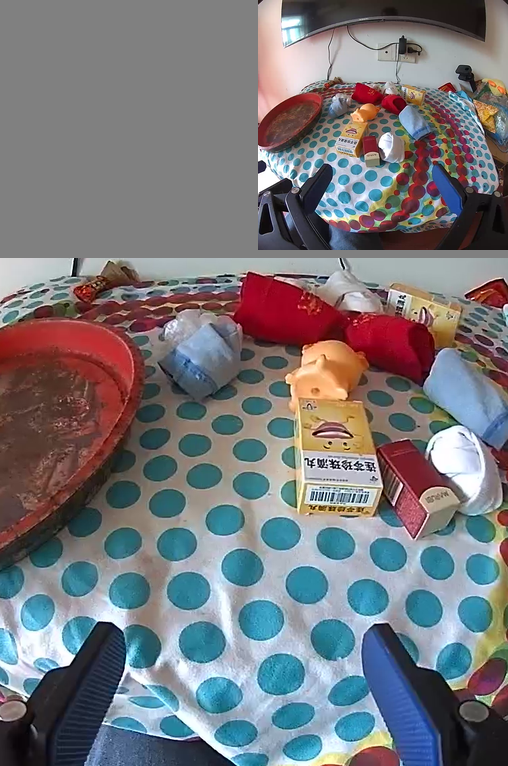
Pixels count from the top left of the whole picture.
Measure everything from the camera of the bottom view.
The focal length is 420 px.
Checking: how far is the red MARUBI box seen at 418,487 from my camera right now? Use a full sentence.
Seen from the camera, the red MARUBI box seen at 418,487 lies at a depth of 0.242m.
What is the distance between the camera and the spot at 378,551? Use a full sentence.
The distance from the camera to the spot at 378,551 is 0.247m.
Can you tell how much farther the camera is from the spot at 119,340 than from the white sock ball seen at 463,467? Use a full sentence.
The extra depth of the spot at 119,340 over the white sock ball seen at 463,467 is 0.089m.
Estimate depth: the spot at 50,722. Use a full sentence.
The distance between the lens and the spot at 50,722 is 0.069m.
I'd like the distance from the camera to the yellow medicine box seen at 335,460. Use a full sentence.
From where the picture was taken, the yellow medicine box seen at 335,460 is about 0.253m away.
